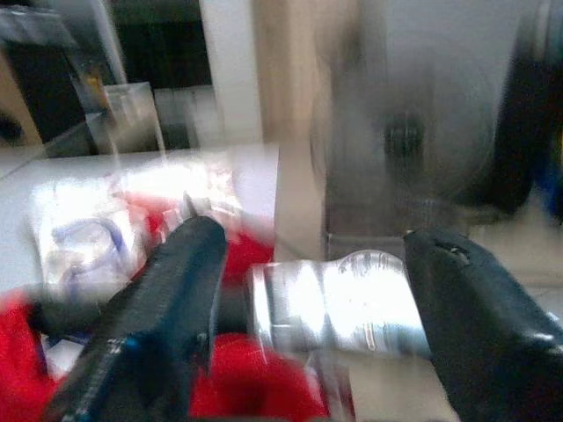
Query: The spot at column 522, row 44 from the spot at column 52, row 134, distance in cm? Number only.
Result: 125.4
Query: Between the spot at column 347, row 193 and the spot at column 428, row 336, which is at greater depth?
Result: spot at column 347, row 193
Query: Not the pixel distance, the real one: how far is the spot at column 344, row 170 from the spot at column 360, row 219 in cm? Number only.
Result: 11.9
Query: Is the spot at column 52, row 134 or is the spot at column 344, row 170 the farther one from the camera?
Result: spot at column 52, row 134
